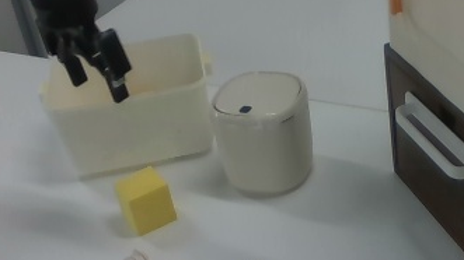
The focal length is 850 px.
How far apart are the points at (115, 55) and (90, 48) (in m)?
0.04
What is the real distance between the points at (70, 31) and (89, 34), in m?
0.03
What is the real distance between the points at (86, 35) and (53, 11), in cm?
4.9
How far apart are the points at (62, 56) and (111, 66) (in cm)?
10.4
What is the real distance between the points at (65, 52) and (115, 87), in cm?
9.1
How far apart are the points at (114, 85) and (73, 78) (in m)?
0.10
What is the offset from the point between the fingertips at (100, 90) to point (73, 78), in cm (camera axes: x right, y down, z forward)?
-4.0, -1.6, 1.5
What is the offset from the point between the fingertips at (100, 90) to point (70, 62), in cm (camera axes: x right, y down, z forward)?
-4.1, -3.8, 0.5
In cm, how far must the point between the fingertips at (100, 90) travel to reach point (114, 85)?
6.1
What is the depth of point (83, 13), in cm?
104.5
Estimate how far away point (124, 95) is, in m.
1.10
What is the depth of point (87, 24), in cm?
105.4
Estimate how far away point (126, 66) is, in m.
1.07
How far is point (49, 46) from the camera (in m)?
1.14
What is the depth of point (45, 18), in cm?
104.1
